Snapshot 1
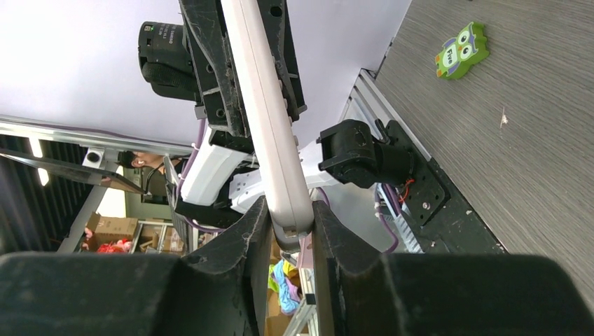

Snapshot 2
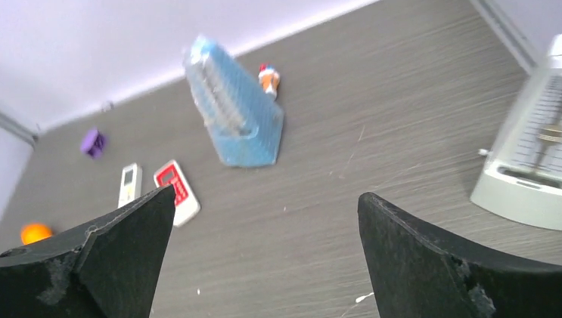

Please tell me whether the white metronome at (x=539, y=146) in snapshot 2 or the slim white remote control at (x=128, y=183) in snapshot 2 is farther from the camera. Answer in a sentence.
The slim white remote control is deeper.
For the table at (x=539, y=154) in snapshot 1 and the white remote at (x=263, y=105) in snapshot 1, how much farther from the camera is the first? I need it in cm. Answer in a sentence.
The table at (x=539, y=154) in snapshot 1 sits 17.8 cm further back.
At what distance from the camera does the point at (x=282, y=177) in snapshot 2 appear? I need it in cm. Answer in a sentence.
The point at (x=282, y=177) in snapshot 2 sits about 52.0 cm away.
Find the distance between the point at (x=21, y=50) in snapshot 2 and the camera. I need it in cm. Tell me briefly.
Roughly 73.6 cm.
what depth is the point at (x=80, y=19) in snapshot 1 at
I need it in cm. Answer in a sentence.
It's roughly 56.3 cm from the lens.
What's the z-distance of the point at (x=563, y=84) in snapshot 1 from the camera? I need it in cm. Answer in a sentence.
It's 28.7 cm away.
